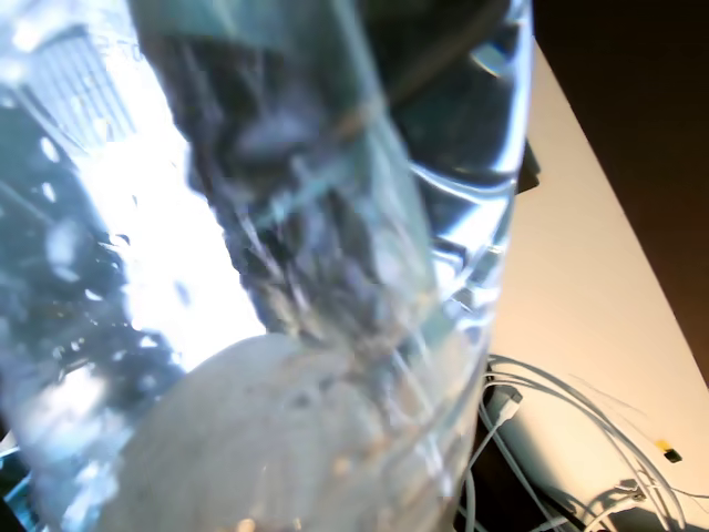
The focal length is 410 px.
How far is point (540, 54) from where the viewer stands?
0.189 metres

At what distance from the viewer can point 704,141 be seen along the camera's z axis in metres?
0.154

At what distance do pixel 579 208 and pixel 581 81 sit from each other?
2.34 inches

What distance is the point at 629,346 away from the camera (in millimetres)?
225

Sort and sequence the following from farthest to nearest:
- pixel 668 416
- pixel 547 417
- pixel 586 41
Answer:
pixel 547 417 → pixel 668 416 → pixel 586 41

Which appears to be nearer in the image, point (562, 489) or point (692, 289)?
point (692, 289)

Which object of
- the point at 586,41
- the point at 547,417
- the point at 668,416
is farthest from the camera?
the point at 547,417

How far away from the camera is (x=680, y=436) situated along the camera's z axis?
8.84 inches

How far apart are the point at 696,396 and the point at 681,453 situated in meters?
0.045

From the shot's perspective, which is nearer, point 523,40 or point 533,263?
point 523,40

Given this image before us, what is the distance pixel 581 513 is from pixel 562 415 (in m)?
0.101

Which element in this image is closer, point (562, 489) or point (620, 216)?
point (620, 216)

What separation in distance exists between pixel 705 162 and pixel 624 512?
0.249m

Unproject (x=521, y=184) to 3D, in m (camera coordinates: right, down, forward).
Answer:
(0.095, -0.056, 0.220)

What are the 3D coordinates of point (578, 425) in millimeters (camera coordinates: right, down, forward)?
(164, 92, 291)

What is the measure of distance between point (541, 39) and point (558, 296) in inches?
5.43

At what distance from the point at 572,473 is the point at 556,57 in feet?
0.963

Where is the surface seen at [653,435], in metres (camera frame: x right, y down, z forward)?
(0.178, 0.081, 0.240)

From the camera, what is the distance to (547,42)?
18.8cm

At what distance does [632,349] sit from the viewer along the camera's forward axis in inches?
8.84

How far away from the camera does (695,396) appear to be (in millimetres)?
206

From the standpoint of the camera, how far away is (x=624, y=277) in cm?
20.9

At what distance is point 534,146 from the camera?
0.699 ft
